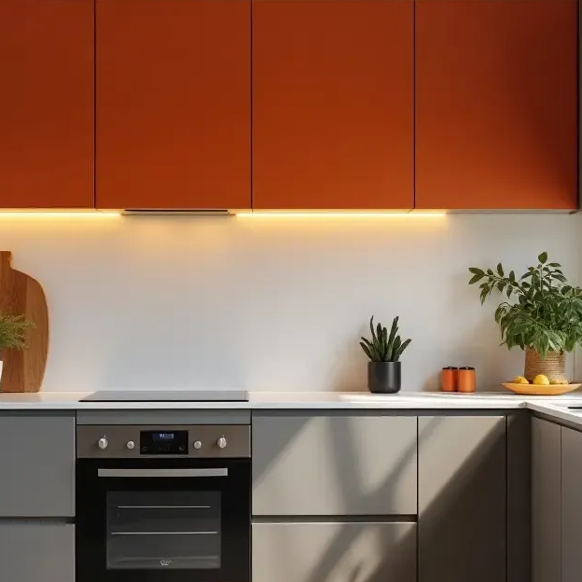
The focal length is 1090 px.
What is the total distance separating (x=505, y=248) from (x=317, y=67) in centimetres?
106

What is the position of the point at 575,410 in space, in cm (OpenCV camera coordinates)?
(90, 38, 342)

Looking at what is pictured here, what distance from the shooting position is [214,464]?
3775mm

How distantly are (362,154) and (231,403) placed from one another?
3.47 feet

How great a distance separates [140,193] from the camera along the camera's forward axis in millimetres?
4075

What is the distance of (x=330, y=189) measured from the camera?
408 cm

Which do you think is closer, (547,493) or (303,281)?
(547,493)

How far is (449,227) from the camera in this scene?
4.40 metres

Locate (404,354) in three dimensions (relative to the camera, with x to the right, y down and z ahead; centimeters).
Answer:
(46, 26, 438)

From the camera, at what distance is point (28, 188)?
13.4ft

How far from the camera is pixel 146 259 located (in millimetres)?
4394

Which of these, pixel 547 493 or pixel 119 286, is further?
pixel 119 286

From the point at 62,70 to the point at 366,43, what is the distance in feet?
3.71

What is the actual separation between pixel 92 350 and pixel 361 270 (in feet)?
3.69

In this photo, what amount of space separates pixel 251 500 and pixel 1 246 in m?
1.49

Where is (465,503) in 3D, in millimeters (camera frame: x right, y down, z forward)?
(608, 737, 3757)

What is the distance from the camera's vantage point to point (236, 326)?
14.4 ft

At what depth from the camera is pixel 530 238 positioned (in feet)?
14.5

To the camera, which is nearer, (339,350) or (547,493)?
(547,493)

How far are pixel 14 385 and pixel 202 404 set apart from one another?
3.04 feet

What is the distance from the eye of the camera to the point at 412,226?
4.40 m
